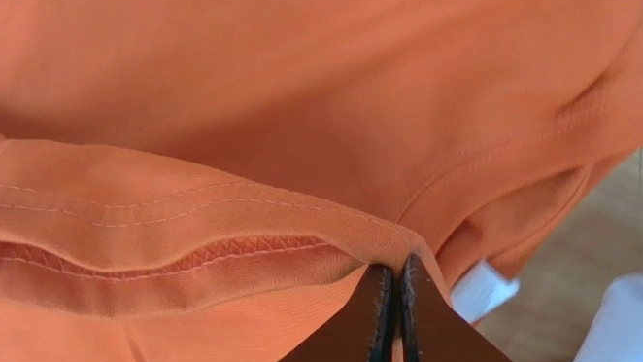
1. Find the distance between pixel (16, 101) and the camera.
23.9 centimeters.
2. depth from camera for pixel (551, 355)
29.1 centimeters.
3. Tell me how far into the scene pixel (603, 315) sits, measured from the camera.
23.2 centimeters.
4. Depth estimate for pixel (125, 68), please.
23.6 centimeters.
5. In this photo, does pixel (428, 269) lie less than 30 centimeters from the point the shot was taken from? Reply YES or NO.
YES.
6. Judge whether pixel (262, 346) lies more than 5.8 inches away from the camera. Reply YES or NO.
YES.
